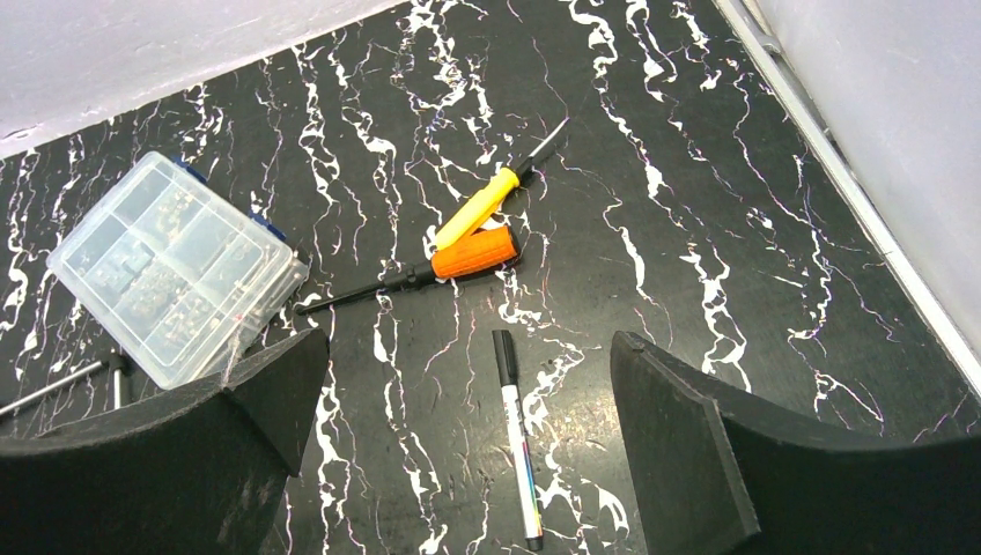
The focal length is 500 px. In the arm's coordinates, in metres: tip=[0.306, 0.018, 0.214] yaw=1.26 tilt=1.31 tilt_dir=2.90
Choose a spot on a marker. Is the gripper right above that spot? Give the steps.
Marker: at (517, 458)
Where the gripper would land: (552, 433)
Error right in the image ≈ -0.022 m
Error up in the image ≈ -0.016 m
Image right, in the arm's axes = (cos(yaw), sin(yaw)) = (cos(1.26), sin(1.26)) = (0.306, 0.952)
Image up, in the arm's axes = (-sin(yaw), cos(yaw)) = (-0.952, 0.306)
Move = error right * image right + error up * image up = -0.022 * (0.306, 0.952) + (-0.016) * (-0.952, 0.306) = (0.009, -0.026) m
Target = tip + move = (0.306, 0.018) + (0.009, -0.026) = (0.315, -0.008) m
Length of the move = sqrt(0.009^2 + (-0.026)^2) = 0.028 m
Lined up (within 0.02 m)? 0.028 >= 0.02, so no
